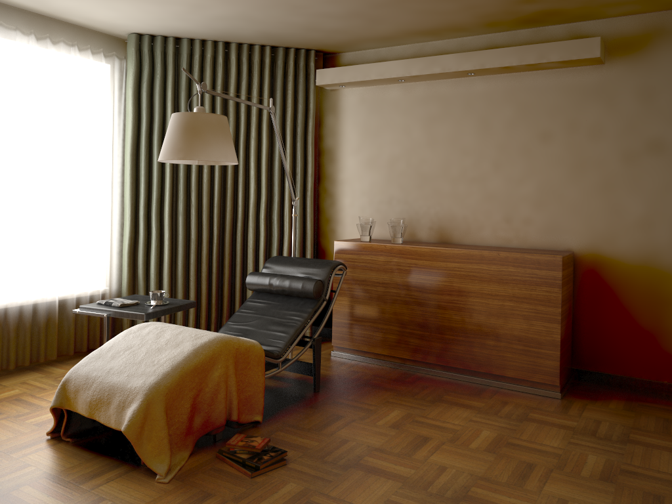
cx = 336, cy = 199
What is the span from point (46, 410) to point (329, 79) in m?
3.08

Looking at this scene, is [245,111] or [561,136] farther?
[245,111]

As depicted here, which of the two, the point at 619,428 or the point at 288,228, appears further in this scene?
the point at 288,228

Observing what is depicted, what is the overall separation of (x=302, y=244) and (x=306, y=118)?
3.49 feet

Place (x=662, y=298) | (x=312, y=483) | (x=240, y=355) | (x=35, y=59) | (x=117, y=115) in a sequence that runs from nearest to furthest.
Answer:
(x=312, y=483) → (x=240, y=355) → (x=662, y=298) → (x=35, y=59) → (x=117, y=115)

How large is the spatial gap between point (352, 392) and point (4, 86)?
9.83 feet

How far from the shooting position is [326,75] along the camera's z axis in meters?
4.79

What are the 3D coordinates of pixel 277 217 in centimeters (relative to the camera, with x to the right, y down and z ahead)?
(-48, 15, 480)

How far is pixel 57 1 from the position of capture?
3802mm

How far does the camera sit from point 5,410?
323cm

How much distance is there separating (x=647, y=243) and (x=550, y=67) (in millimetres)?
1343

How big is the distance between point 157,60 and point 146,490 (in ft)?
10.6

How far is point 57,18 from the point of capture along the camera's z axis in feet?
13.6

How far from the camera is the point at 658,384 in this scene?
372 centimetres

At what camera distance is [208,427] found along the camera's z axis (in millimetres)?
2825

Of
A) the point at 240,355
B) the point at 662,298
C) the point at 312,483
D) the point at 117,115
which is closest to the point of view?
the point at 312,483

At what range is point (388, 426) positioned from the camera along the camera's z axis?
3129mm

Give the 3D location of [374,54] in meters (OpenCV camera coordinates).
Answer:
(0.32, -1.21, 4.82)

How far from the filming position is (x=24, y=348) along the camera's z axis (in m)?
3.94

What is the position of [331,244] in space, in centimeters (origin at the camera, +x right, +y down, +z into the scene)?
(-4, 39, 502)

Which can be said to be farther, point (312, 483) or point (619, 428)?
point (619, 428)

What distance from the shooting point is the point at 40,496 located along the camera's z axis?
7.63 ft

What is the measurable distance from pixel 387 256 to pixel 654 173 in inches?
72.8
